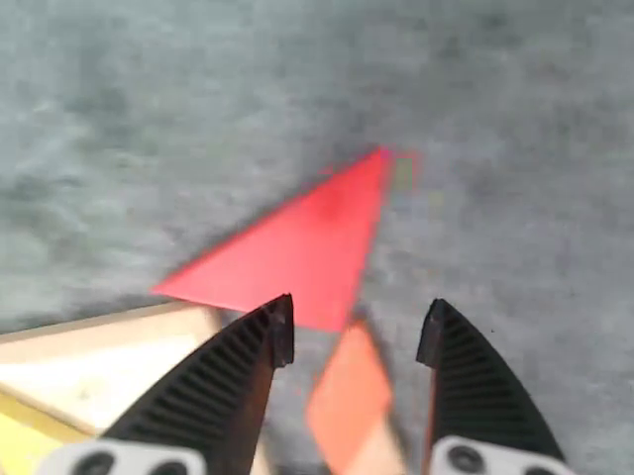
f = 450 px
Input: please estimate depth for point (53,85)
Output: ~145 millimetres
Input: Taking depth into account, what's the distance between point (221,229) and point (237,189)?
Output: ~16 millimetres
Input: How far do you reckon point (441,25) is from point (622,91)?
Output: ~58 millimetres
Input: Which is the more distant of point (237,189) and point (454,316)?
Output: point (237,189)
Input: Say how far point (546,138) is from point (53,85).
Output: ~157 millimetres
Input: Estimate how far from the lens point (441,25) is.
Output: ~130 millimetres
